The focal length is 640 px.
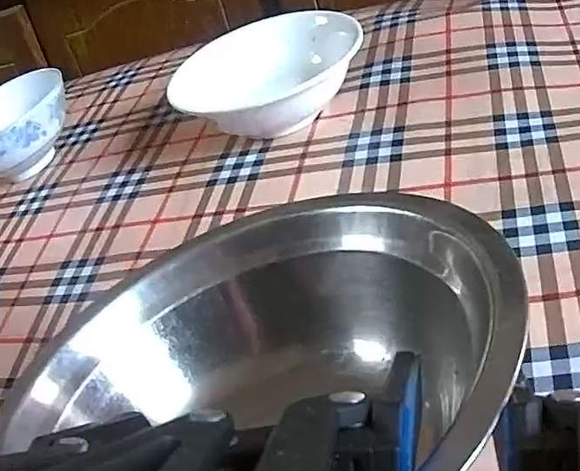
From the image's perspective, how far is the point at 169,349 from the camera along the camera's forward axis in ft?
0.688

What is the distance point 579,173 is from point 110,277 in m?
0.299

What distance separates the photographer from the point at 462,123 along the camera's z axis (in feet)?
1.367

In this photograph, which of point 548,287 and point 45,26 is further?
point 45,26

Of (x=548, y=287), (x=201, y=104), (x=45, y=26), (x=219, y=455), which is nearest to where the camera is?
(x=219, y=455)

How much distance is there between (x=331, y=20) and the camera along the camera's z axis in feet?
1.621

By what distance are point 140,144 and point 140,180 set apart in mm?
61

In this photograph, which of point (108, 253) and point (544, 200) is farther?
point (108, 253)

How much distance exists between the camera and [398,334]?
18.3 centimetres

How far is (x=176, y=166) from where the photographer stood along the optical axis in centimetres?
49.3

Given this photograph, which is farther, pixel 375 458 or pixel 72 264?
pixel 72 264

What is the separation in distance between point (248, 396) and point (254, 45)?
38.2 cm

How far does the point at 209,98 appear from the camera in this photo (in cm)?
49.9

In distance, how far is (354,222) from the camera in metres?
0.194

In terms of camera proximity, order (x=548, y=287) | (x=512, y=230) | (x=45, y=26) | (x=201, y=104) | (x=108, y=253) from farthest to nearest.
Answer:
1. (x=45, y=26)
2. (x=201, y=104)
3. (x=108, y=253)
4. (x=512, y=230)
5. (x=548, y=287)

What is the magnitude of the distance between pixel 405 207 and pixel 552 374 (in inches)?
4.89

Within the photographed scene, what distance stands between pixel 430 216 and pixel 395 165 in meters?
0.237

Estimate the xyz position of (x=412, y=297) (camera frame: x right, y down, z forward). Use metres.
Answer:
(0.034, 0.018, 0.179)

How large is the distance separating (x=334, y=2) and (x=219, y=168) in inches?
15.69

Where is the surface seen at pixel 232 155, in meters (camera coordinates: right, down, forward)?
(-0.043, -0.058, 0.476)

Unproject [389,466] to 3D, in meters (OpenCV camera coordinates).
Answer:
(0.014, 0.036, 0.096)

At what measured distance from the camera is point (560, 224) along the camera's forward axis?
1.041ft

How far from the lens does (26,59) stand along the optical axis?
93.4 centimetres
